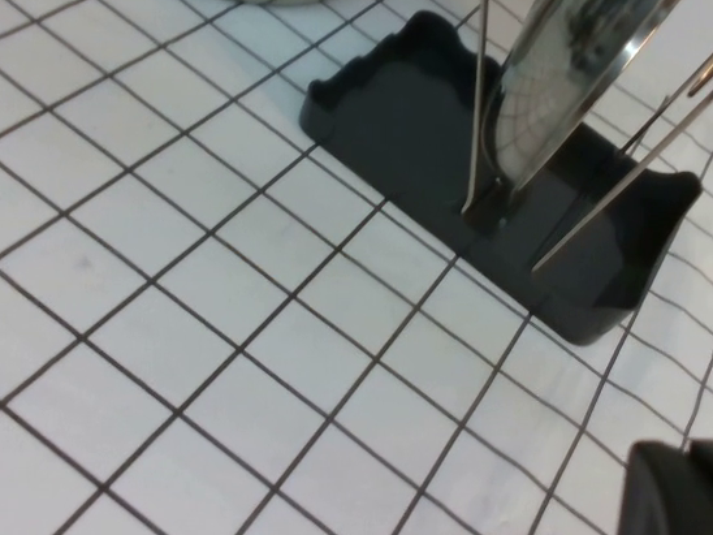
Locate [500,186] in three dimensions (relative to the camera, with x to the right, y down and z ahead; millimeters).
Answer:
(83, -47, 458)

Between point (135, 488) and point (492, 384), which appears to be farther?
point (492, 384)

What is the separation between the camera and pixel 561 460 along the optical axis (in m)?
0.364

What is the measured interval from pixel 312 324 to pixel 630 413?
16.7 centimetres

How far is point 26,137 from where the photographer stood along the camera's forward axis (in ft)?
1.205

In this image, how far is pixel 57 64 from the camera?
0.399m

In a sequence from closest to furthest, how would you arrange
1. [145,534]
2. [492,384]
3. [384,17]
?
[145,534]
[492,384]
[384,17]

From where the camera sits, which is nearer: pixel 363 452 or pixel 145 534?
pixel 145 534

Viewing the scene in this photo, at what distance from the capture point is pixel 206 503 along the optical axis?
0.299 meters

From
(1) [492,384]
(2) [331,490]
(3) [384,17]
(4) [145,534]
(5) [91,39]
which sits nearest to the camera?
(4) [145,534]

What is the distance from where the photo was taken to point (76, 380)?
0.309m

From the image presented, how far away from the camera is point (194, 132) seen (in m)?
0.404

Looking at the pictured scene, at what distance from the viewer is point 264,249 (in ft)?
1.236

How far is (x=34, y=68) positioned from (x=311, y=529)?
258mm

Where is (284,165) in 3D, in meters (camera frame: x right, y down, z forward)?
(-0.037, -0.053, 0.412)

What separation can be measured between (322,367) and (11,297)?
13.0 cm

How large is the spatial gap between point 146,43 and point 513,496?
0.297m

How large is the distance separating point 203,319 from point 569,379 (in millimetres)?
183

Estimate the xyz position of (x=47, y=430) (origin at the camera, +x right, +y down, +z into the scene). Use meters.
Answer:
(-0.114, 0.060, 0.295)

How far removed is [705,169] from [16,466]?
0.458 meters

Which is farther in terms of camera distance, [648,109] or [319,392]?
[648,109]

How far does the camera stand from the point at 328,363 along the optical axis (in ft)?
1.155

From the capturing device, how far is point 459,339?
0.385 metres
